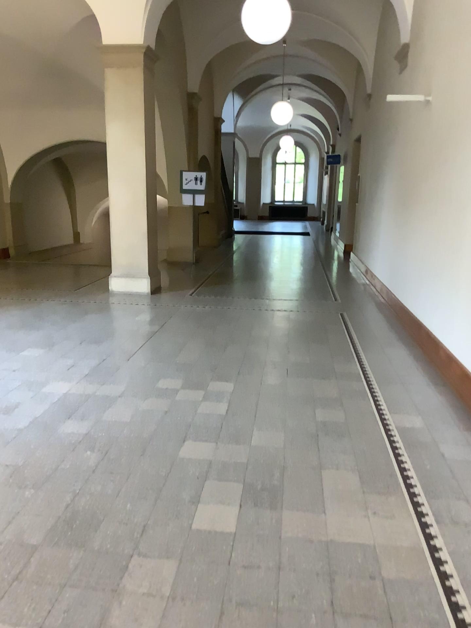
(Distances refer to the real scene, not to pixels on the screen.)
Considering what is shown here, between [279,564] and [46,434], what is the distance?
1.73 m

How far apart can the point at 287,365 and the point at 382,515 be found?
217 cm

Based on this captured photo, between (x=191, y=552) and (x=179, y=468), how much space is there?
0.67 meters

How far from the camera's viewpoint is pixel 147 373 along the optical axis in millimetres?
4270

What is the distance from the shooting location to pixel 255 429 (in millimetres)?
3318

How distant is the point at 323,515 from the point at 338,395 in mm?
1562

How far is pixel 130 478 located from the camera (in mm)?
2709

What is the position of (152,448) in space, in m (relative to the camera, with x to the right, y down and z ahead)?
(-0.48, 0.82, 3.02)

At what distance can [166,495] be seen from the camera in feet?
8.43

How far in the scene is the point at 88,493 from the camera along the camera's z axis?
8.43 feet

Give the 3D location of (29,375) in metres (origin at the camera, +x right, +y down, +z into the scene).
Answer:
(-1.64, 0.55, 4.17)

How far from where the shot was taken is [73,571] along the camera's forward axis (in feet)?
6.68

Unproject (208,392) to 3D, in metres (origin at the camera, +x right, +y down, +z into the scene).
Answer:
(-0.19, 0.64, 3.91)

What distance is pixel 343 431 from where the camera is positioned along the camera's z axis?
131 inches

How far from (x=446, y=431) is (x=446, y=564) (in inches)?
53.6

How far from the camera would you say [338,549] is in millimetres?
2211

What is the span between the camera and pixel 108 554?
2141mm

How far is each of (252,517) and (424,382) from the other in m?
2.36
